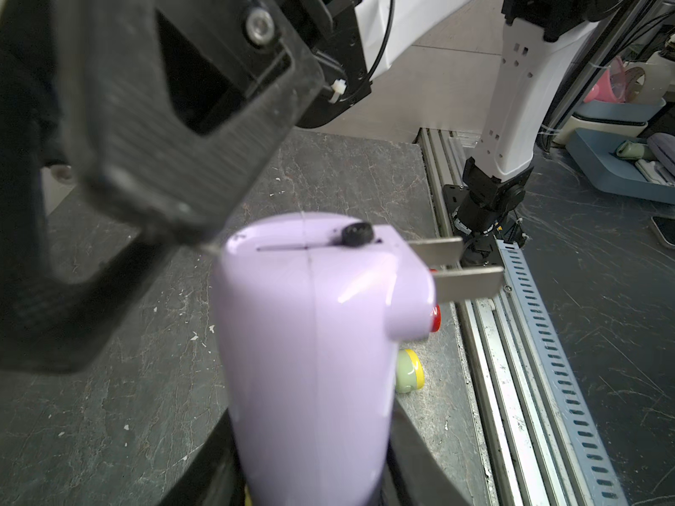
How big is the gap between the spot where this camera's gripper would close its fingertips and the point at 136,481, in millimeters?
336

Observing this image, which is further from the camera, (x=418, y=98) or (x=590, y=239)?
(x=418, y=98)

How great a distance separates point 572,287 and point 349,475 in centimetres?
59.1

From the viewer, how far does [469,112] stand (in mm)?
728

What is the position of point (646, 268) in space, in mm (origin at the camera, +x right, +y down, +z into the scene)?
(547, 25, 555)

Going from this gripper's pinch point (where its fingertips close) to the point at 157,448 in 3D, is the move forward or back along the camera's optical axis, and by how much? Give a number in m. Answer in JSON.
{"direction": "forward", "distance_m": 0.213}

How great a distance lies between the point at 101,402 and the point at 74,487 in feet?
0.243

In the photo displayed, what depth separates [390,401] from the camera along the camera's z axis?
0.218 ft

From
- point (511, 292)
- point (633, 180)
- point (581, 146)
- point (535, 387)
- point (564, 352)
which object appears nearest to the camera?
point (535, 387)

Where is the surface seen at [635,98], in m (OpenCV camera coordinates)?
(0.687, -0.338, 0.704)

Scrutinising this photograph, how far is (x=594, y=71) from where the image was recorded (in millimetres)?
629

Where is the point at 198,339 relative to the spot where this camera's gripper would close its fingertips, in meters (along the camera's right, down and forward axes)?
(-0.186, 0.065, 0.285)

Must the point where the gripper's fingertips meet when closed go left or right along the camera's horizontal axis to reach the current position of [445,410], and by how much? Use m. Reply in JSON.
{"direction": "right", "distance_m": 0.142}

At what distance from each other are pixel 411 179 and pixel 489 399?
0.410 m

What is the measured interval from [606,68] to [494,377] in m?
0.660

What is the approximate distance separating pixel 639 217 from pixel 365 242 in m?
0.837

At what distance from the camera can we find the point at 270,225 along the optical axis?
6.4cm

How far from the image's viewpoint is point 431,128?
0.755 metres

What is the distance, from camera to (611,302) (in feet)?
1.649

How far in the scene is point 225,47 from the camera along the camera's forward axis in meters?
0.068

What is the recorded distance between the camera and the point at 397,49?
19.8cm

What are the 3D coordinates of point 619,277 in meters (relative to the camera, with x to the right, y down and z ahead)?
(0.486, 0.038, 0.536)

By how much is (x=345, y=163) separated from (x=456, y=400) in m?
0.465

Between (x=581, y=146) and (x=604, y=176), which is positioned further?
(x=581, y=146)

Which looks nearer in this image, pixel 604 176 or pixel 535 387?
pixel 535 387

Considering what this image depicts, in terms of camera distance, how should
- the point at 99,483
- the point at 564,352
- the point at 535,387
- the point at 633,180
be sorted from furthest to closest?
the point at 633,180 → the point at 564,352 → the point at 535,387 → the point at 99,483

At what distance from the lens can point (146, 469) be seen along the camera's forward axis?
0.299 metres
